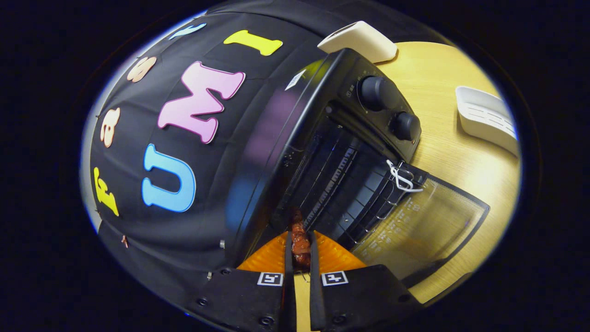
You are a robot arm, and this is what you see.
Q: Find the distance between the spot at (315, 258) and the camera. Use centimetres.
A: 8.1 cm
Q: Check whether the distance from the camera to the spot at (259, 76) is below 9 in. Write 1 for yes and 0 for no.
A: 0
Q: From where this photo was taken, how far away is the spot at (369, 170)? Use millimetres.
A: 226 mm
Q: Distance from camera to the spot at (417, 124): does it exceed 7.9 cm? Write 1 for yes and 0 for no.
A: 1
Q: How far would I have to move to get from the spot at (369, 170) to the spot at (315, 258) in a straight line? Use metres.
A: 0.190 m
